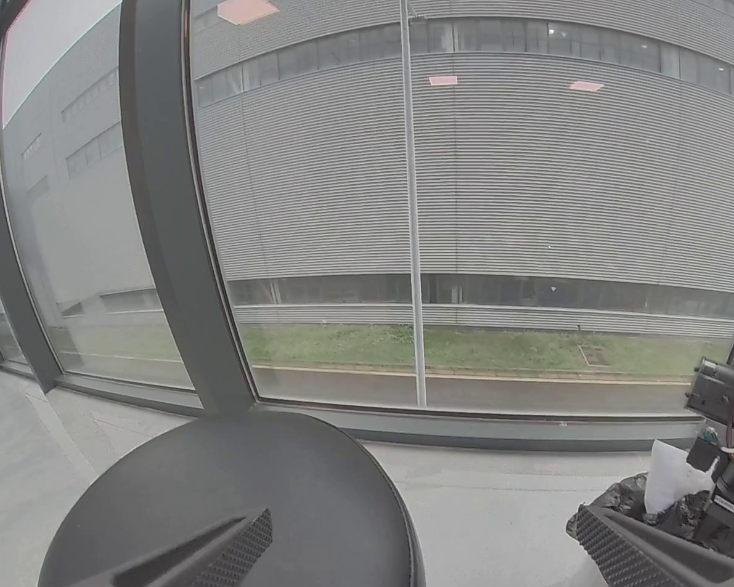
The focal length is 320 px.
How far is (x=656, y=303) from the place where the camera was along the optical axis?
0.569 metres

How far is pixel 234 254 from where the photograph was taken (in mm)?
857

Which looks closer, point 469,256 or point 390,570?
point 390,570

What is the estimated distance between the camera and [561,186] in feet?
1.894

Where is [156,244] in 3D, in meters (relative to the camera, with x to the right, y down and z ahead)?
(-0.490, -0.128, 0.698)

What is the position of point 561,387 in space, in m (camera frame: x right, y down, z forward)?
(0.500, 0.233, 0.705)

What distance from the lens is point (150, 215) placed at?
0.676m

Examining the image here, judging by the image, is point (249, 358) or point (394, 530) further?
point (249, 358)

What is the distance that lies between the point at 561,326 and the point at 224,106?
3.200ft

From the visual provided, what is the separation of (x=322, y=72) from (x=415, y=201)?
0.357 meters

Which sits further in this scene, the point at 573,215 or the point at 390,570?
the point at 573,215

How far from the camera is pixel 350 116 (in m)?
0.666

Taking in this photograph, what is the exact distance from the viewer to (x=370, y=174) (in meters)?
0.694

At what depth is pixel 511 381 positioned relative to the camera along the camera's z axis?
2.433 ft

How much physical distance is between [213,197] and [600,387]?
113.2 centimetres

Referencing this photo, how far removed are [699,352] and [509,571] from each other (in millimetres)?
741

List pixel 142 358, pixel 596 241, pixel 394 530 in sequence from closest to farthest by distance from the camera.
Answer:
pixel 394 530 < pixel 596 241 < pixel 142 358

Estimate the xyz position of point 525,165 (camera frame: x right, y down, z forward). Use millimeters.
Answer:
(309, -272, 590)

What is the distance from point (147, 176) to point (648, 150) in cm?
105.7

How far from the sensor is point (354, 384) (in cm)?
88.4

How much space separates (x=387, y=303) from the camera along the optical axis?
30.57 inches

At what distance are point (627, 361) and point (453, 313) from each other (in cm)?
47.4

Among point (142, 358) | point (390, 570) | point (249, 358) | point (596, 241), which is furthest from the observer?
point (142, 358)
